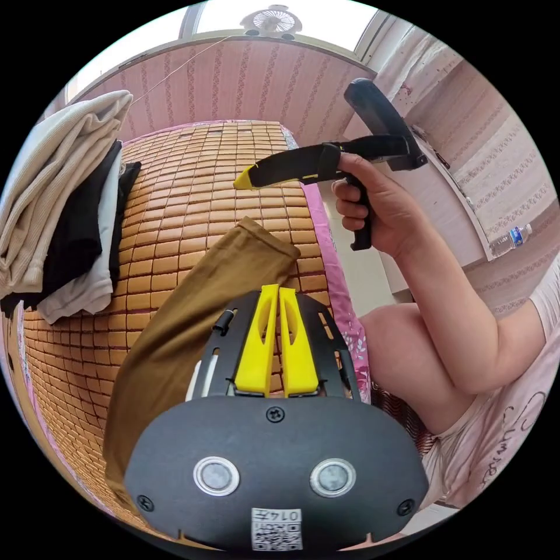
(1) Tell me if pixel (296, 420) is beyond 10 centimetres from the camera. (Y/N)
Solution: N.
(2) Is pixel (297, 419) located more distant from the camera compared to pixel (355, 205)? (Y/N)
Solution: N.
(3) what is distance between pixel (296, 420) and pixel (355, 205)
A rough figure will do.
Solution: Approx. 18 centimetres.
